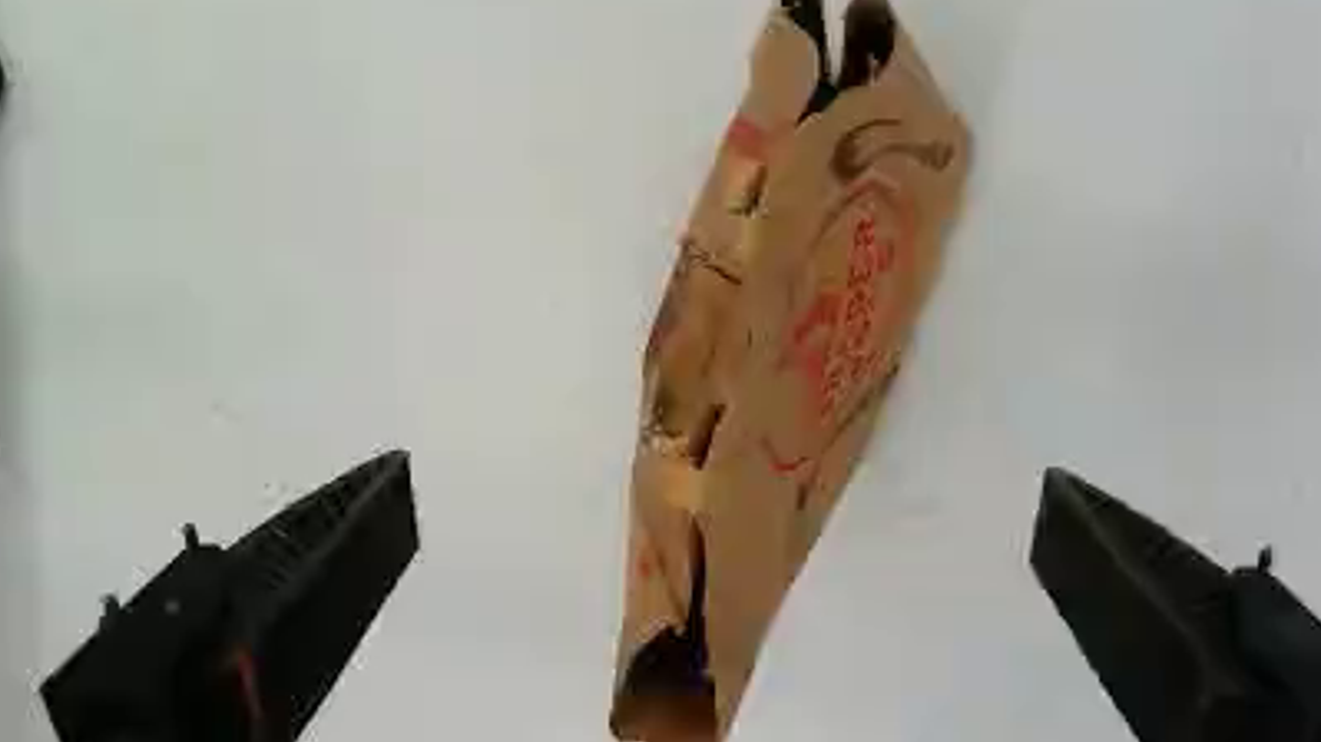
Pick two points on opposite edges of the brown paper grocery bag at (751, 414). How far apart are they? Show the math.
True size ≈ 34.0 cm
Edge pixels: (636, 739), (892, 18)
Size in the image = √((892 - 636)² + (739 - 18)²) = 765 px
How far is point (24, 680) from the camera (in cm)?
85.0
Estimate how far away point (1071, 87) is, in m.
0.628
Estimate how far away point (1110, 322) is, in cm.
65.2
